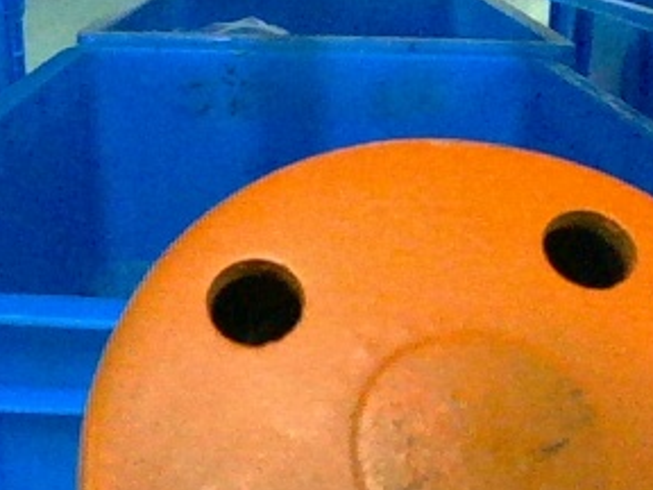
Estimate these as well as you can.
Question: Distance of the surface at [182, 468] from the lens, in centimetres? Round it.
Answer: 7 centimetres

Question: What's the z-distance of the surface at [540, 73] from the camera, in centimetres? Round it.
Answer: 60 centimetres

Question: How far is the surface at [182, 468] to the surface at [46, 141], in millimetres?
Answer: 453 millimetres

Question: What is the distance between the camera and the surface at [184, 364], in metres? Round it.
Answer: 0.07 metres

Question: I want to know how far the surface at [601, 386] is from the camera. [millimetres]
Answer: 72 millimetres

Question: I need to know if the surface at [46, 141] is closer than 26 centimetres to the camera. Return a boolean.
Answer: False

